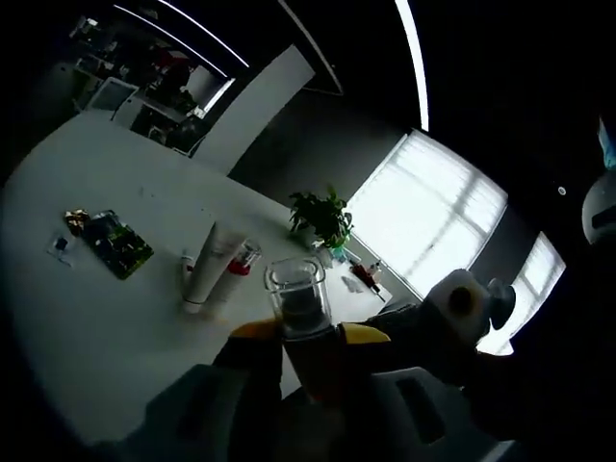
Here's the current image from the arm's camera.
Depth reading at the spot at pixel [425, 206]?
Answer:
Roughly 7.3ft.
Give me the range from the camera to the spot at pixel [453, 191].
Answer:
6.7ft, roughly.
The spot at pixel [468, 247] is it farther from camera than the spot at pixel [478, 308]?
Answer:
Yes.
I wonder if the spot at pixel [459, 334] is further away from the camera than the spot at pixel [345, 181].
Answer:
No.
How far into the scene is the spot at pixel [267, 220], counting from the camera?
Answer:
Looks like 3.5ft.
If you stretched a string from the spot at pixel [468, 247] straight to the spot at pixel [453, 191], how long would it be?
Answer:
Just about 2.4ft.
How far apart, point to point, are the spot at pixel [345, 181] and the spot at pixel [478, 308]?
Answer:
It's about 9.1ft.
